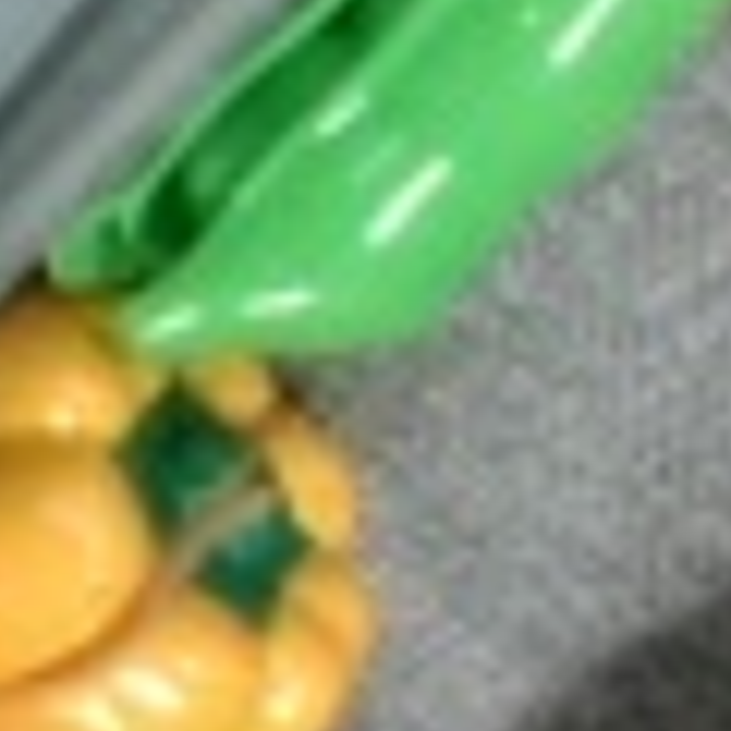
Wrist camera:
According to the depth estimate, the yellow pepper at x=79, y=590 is 163 millimetres from the camera.
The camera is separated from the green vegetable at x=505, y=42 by 153 millimetres.
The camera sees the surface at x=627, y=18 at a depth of 152 millimetres.
